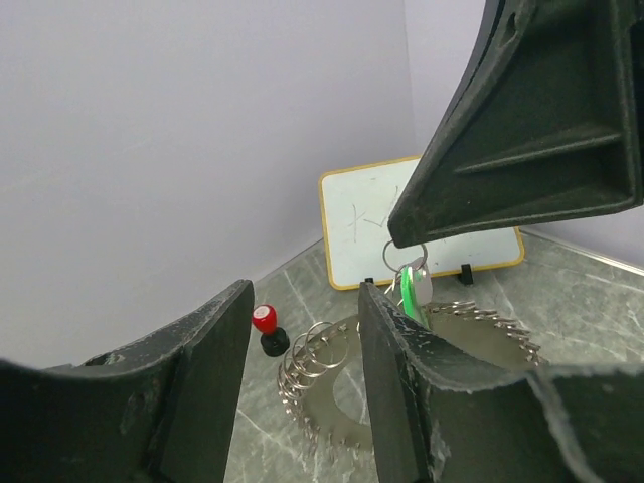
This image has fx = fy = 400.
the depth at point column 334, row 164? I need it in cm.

75.3 cm

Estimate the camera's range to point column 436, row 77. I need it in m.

0.727 m

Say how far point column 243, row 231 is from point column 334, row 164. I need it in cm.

21.7 cm

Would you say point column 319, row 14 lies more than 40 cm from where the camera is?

yep

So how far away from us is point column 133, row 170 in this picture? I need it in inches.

21.4 in

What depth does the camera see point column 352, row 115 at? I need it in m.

0.734 m

